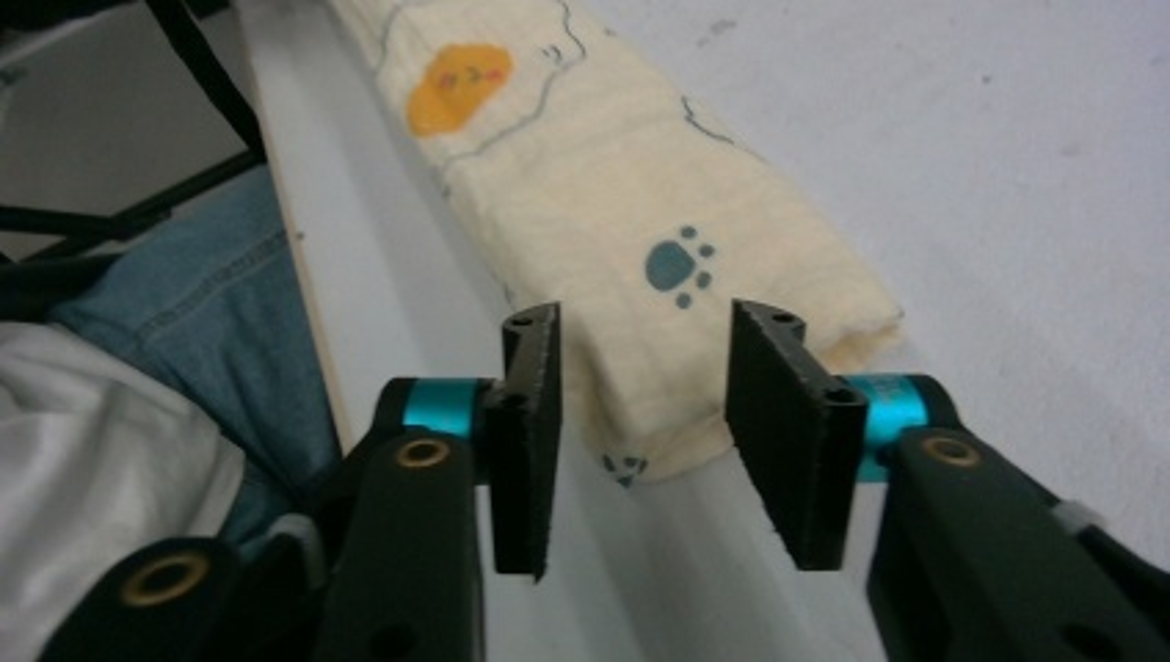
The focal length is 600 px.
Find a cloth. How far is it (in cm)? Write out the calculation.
Position in the image: (622, 177)
Opposite edges: (483, 253), (710, 116)
Size in pixels = sqrt((710 - 483)**2 + (253 - 116)**2) = 265 px
Physical size ~ 7.1 cm
Distance from the camera = focal length * physical size / size in pixels = 600 * 7.1 / 265 = 16.1 cm
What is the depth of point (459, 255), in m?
0.18
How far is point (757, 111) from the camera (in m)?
0.18
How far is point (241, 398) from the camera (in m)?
0.32
